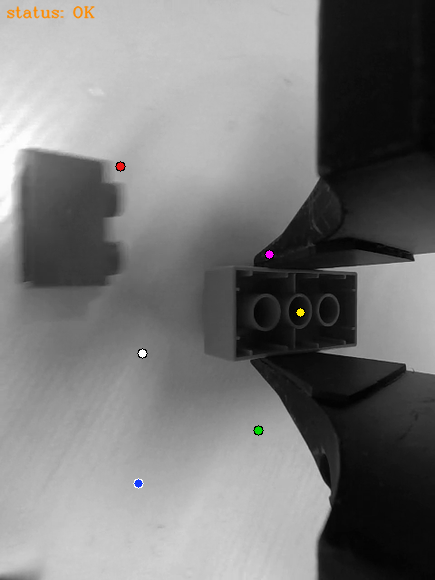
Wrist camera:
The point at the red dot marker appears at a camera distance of 12.1 cm.
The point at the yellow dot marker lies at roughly 13.6 cm from the camera.
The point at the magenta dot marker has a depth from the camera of 11.9 cm.
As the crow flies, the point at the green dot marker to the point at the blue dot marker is 5.5 cm.
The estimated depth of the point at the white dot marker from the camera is 12.7 cm.
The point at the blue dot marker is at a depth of 12.7 cm.
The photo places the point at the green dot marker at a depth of 15.6 cm.
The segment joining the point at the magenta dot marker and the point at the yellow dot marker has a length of 3.0 cm.
